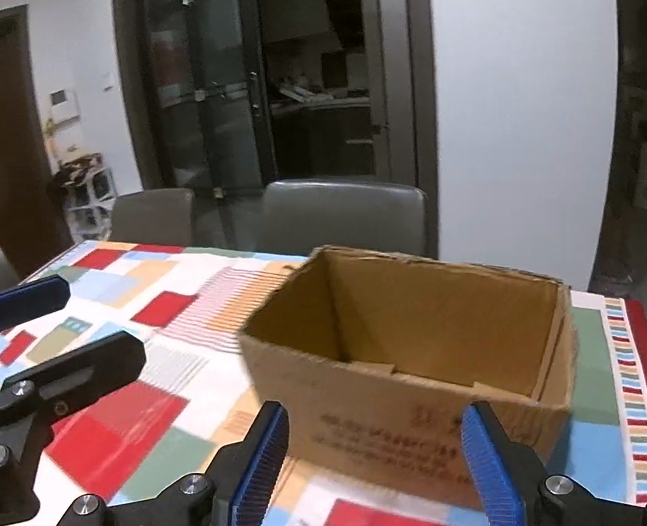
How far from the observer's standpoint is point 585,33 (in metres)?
0.831

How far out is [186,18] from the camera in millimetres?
1514

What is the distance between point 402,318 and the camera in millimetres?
376

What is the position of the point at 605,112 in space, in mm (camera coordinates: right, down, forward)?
(853, -506, 917)

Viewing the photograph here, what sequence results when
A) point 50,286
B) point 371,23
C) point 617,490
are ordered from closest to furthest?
point 50,286 < point 617,490 < point 371,23

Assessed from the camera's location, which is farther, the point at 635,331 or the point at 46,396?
the point at 635,331

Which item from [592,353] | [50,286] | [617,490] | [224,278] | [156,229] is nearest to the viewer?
[50,286]

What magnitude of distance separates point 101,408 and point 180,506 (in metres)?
0.474

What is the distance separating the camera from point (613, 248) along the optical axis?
59.41 inches

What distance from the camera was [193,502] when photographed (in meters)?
0.069

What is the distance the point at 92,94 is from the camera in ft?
6.036

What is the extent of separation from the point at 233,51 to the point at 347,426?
1687 millimetres

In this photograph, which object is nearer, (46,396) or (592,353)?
(46,396)

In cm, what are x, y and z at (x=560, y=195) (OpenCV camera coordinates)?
(78.0, -24.6, 111.8)

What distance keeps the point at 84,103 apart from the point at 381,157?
181.0cm

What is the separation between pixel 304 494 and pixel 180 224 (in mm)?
750

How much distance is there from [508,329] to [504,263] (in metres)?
1.128

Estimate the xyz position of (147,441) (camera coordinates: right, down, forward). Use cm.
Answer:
(-20.9, 19.5, 37.9)

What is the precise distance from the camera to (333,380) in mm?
241

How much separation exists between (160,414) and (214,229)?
1.740 meters

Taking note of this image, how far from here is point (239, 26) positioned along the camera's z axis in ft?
4.699

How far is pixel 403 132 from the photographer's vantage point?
4.689ft
